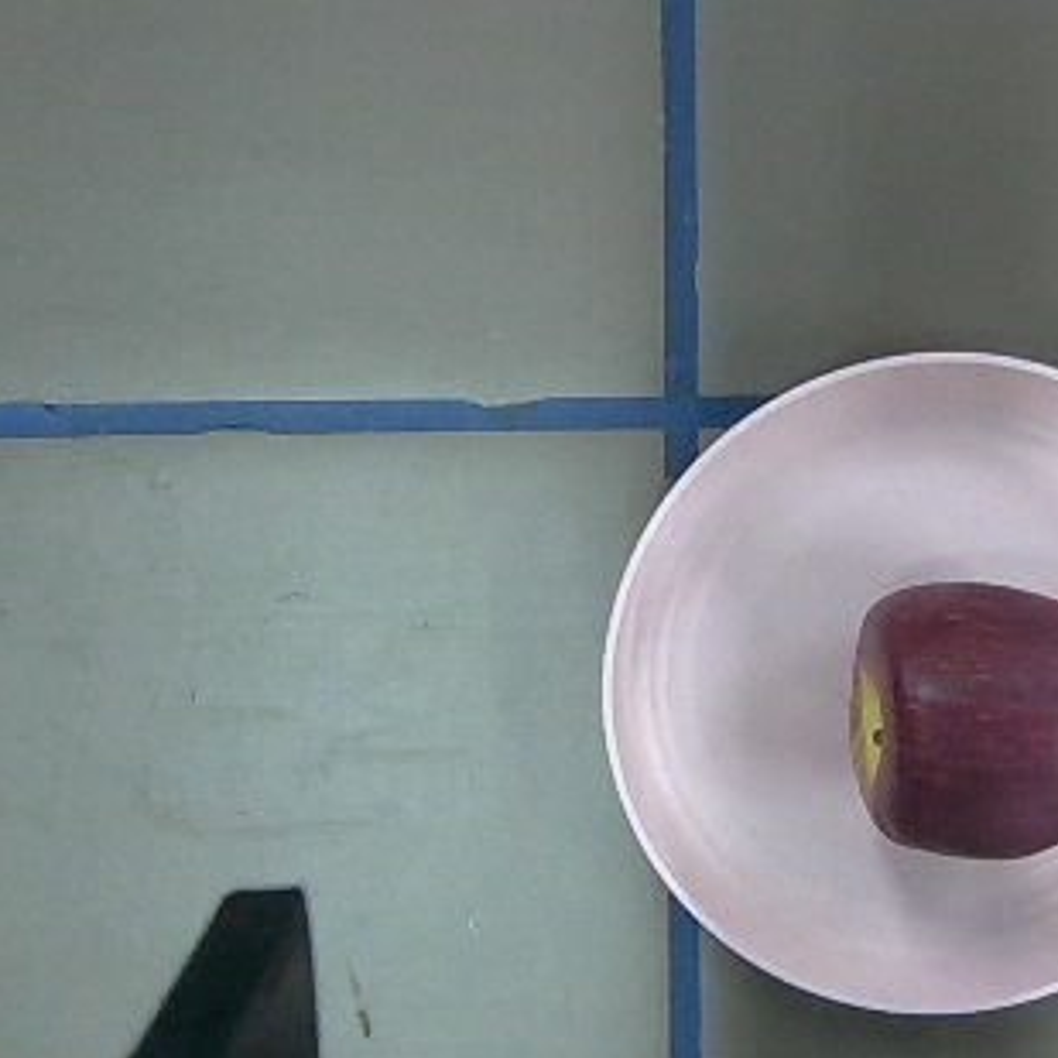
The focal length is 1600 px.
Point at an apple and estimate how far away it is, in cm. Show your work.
Pixel: (984, 683)
Edge pixels: (986, 583), (986, 857)
Apparent size = 857 - 583 = 274 px
True size: about 7.4 cm
Depth = focal length * true size / apparent size = 1600 * 7.4 / 274 = 43.2 cm
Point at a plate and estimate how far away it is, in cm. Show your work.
Pixel: (895, 474)
Edge pixels: (941, 354), (941, 1011)
Apparent size = 1011 - 354 = 657 px
True size: about 19.6 cm
Depth = focal length * true size / apparent size = 1600 * 19.6 / 657 = 47.7 cm
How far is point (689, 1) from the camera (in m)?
0.46
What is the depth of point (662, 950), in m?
0.51
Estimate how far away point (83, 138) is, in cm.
46.7
